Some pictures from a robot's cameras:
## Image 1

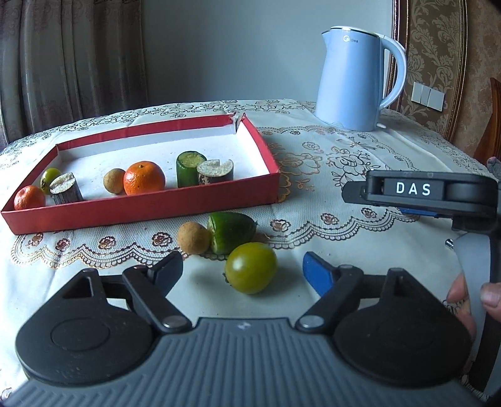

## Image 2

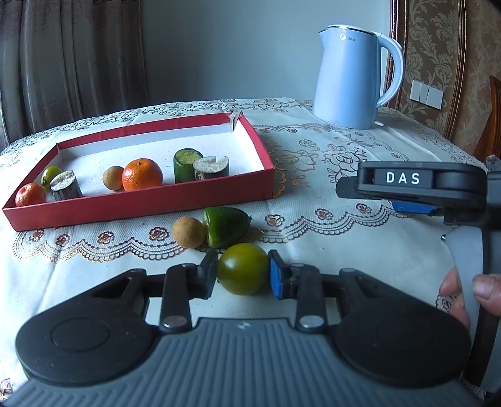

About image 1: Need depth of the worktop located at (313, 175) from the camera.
Approximately 279 mm.
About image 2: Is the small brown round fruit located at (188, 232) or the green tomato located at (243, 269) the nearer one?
The green tomato is nearer.
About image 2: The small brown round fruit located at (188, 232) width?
28 mm
